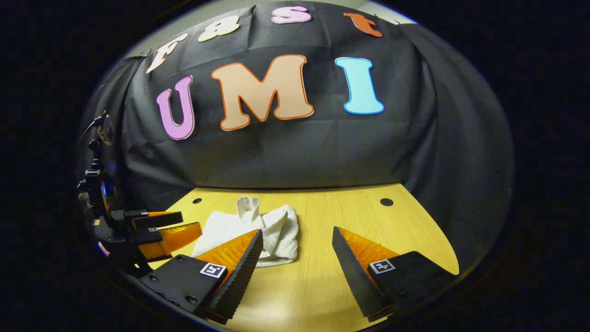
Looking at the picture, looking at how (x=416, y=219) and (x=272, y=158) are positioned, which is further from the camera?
(x=272, y=158)

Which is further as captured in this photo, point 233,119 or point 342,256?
point 233,119

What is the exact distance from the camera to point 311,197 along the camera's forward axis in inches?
24.08

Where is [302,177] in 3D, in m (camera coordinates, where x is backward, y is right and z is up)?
(-0.620, 0.028, -0.039)

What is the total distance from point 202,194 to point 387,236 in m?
0.903

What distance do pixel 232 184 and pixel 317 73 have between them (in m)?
0.668

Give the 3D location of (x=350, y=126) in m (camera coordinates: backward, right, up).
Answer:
(-0.512, 0.204, 0.186)

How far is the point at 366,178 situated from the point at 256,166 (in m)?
0.482

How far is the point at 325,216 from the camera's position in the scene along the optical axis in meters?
0.488

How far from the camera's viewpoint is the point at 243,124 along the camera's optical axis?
53.1 centimetres

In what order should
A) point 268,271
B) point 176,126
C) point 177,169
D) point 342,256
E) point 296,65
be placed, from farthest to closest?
point 177,169, point 176,126, point 296,65, point 268,271, point 342,256

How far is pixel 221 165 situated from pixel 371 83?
2.487 feet

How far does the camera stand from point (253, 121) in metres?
0.529

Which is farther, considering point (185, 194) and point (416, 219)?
point (185, 194)

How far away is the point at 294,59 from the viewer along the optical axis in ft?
1.366

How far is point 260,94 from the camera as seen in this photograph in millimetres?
478

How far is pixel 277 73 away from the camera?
0.443m

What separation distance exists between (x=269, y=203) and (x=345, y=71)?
26.86 inches

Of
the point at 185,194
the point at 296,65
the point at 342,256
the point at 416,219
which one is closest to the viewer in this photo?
the point at 342,256

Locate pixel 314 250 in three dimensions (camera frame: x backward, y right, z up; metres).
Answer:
(-0.348, 0.051, -0.251)

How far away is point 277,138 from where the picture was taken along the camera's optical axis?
22.03 inches

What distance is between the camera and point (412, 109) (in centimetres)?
43.2

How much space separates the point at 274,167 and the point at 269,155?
0.058 m
